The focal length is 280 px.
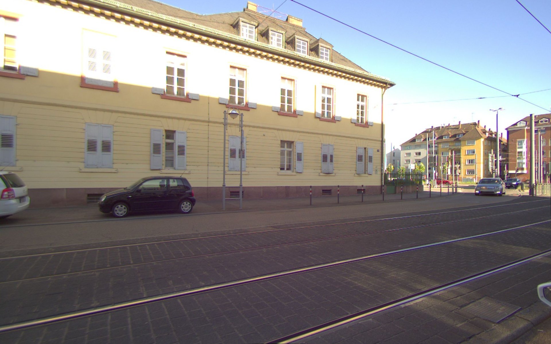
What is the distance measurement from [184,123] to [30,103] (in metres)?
6.44

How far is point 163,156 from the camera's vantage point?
49.3ft

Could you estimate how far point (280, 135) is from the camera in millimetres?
18598

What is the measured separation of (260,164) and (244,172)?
122 centimetres

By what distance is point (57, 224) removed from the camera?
28.9ft

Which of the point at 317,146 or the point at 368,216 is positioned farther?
the point at 317,146

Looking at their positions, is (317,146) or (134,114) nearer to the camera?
(134,114)

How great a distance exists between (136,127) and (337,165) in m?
13.5

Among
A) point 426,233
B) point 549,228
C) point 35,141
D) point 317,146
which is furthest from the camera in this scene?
point 317,146

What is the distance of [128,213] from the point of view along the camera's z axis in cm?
1083

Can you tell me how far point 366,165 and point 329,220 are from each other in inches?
576

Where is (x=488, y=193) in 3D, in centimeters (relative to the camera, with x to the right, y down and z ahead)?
(1810, 157, 2427)

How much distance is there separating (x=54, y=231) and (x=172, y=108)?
8825 mm

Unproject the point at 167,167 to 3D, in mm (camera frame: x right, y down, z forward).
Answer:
(-5882, -321, 15027)

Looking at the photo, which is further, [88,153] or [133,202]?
[88,153]

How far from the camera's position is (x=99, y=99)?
529 inches

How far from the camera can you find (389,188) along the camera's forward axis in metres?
24.3

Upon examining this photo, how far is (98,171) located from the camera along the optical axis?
43.9 feet

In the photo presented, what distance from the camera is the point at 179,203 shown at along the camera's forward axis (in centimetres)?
1133

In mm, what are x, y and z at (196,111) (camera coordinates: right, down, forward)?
(-4545, -3360, 15763)

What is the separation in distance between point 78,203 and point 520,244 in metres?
15.9

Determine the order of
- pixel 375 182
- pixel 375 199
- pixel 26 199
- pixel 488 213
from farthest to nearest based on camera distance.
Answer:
1. pixel 375 182
2. pixel 375 199
3. pixel 488 213
4. pixel 26 199

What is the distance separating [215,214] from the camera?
11.3 m
